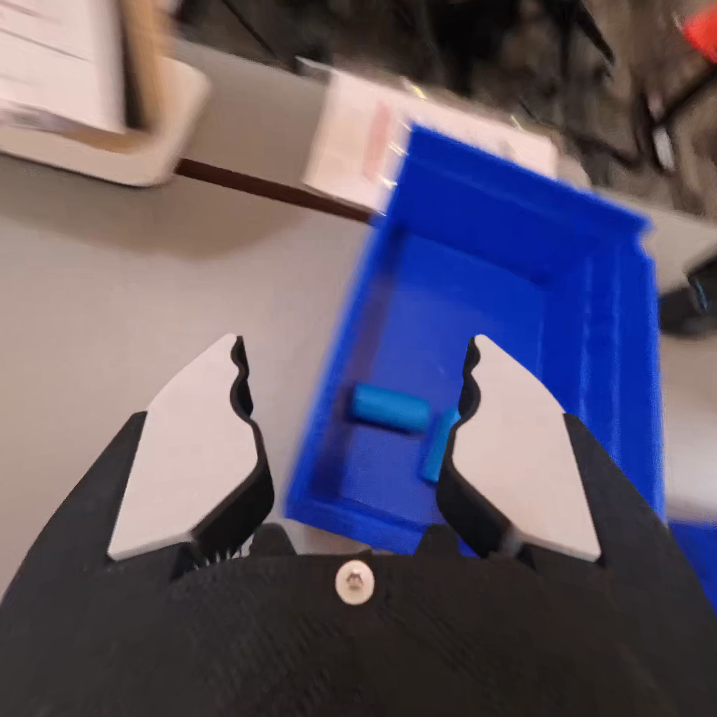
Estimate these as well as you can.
Now find how far the surface at 244,471 is from the blue bin at 566,231. Answer in cm. Just the number. 33.7
Which one's further back, the surface at 566,162 or the blue bin at 566,231? surface at 566,162
what depth is the blue cylinder block at 387,412 at
Answer in cm. Just the number. 26.8
depth check: the surface at 458,266 vs the surface at 559,113, which is farther surface at 559,113
Compare the depth of the surface at 476,288 and the surface at 210,667; which is closer to the camera? surface at 210,667
